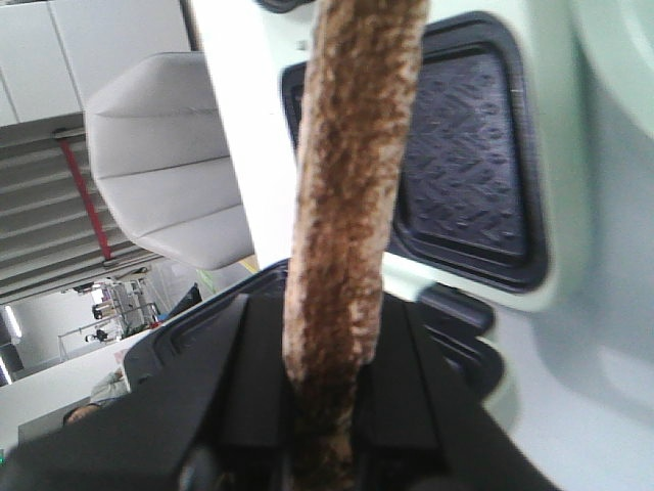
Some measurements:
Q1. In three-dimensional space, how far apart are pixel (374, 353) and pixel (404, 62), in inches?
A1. 2.0 in.

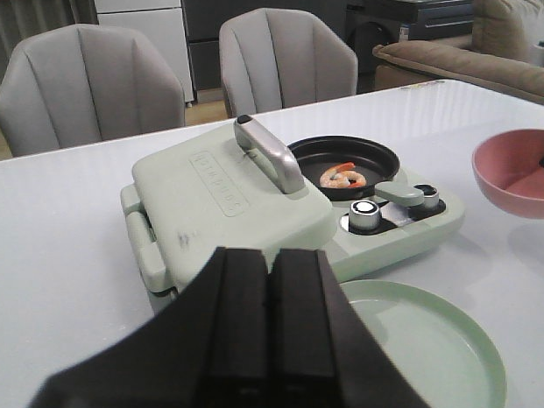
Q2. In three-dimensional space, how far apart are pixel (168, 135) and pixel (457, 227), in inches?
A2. 23.9 in.

